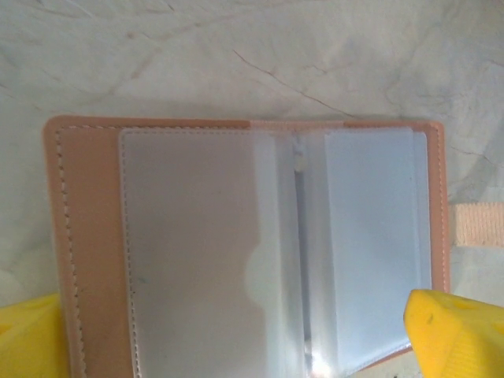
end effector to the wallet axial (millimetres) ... 21
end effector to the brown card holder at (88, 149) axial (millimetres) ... 19
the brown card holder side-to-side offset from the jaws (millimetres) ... left: 48
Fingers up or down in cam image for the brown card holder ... up
